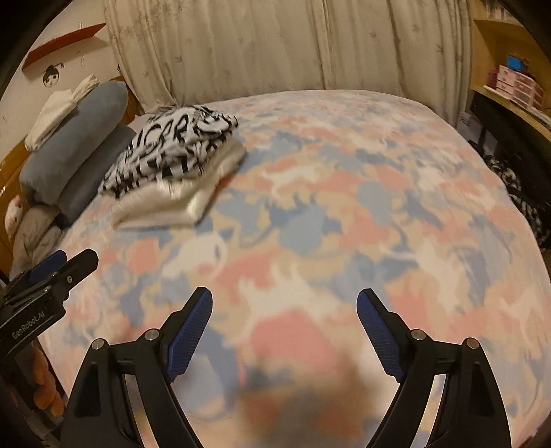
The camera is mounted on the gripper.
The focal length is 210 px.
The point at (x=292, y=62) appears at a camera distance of 112.3 centimeters.
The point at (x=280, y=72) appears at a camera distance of 119.5 centimeters.
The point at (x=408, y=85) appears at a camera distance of 100.6 centimeters.
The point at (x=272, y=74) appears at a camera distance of 121.7 centimeters.
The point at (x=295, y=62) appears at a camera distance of 112.2 centimeters.
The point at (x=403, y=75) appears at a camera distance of 98.8 centimeters.
